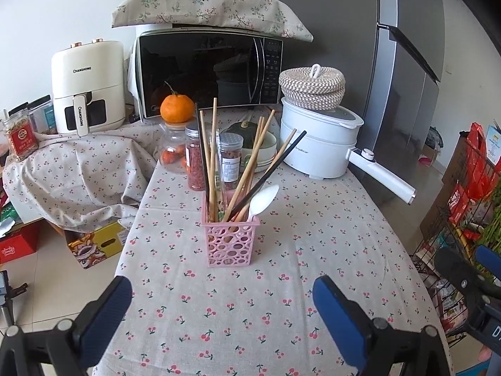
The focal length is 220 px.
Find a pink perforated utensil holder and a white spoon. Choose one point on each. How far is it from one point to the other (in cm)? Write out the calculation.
Pink perforated utensil holder: at (230, 243), depth ≈ 30.6 cm
White spoon: at (263, 202), depth ≈ 27.6 cm
Difference across the image ≈ 7.0 cm
Depth difference = 30.6 - 27.6 = 3.0 cm
Distance = √(difference across the image² + depth difference²) = √(7.0² + 3.0²) = 7.6 cm
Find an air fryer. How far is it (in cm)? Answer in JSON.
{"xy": [89, 89], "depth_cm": 43.7}
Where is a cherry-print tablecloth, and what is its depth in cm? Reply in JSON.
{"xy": [231, 334], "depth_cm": 26.2}
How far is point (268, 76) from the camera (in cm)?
57.9
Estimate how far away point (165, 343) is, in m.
0.246
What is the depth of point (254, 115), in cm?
71.3
